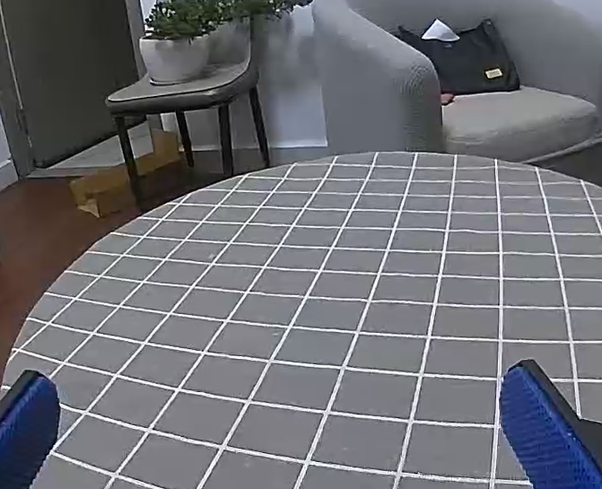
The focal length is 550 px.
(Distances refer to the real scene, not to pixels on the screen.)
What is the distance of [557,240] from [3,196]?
92.84 inches

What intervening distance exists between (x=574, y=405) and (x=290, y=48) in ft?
5.62

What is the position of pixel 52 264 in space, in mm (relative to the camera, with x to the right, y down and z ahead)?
(-749, 67, 1549)

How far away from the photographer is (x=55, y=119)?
2.48m

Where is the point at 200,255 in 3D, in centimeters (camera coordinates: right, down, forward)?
(-7.6, 0.8, 41.3)

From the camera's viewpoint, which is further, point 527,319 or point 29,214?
point 29,214

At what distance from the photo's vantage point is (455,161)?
0.52 m

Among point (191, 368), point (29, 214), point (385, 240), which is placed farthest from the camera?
point (29, 214)

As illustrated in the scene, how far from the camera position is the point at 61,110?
2500 millimetres

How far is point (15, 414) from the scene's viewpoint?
89 millimetres

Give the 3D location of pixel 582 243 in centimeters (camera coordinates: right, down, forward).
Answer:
(20.3, 0.2, 36.2)

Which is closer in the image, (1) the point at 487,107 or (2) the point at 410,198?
(2) the point at 410,198

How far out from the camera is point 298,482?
0.726 feet

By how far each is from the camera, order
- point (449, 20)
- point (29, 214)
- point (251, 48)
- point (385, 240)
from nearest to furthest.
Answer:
point (385, 240)
point (449, 20)
point (251, 48)
point (29, 214)

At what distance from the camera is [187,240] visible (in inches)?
17.28

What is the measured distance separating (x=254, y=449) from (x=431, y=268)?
0.585 ft

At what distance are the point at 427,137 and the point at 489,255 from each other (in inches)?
27.51

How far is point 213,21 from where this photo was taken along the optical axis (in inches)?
59.57

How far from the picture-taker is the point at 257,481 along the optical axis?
0.736ft

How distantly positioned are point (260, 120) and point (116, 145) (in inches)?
43.11

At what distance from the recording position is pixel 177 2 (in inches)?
57.36

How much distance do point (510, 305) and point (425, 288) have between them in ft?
0.18

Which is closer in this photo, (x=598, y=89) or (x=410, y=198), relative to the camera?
(x=410, y=198)
